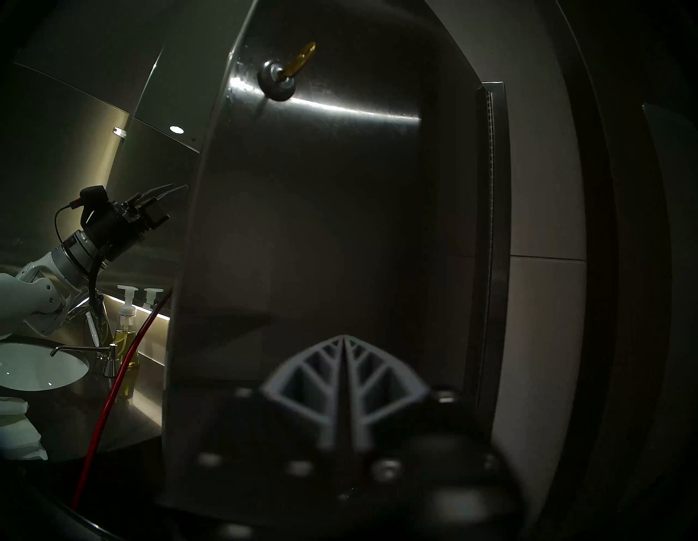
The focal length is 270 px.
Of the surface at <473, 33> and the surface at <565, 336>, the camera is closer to the surface at <565, 336>.
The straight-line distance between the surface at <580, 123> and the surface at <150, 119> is 1267 millimeters.
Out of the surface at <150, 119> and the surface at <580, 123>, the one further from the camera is the surface at <150, 119>.
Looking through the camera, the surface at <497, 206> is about 392 millimeters away.
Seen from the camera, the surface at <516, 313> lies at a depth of 371 millimeters.
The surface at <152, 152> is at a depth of 850 millimeters.
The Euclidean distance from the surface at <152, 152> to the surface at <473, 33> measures 1033 millimeters.
